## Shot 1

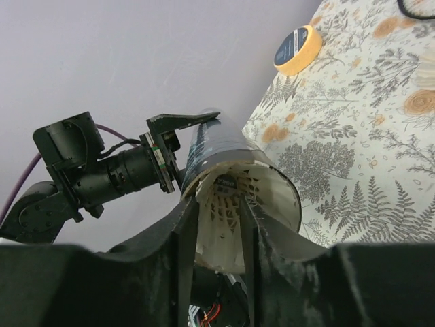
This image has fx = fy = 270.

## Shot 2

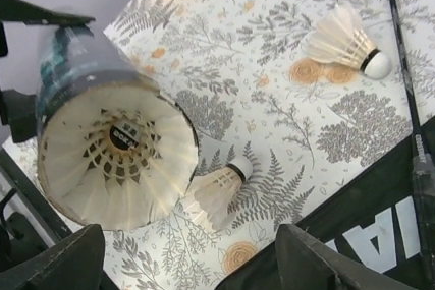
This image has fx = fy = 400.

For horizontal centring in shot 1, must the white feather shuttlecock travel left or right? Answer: left
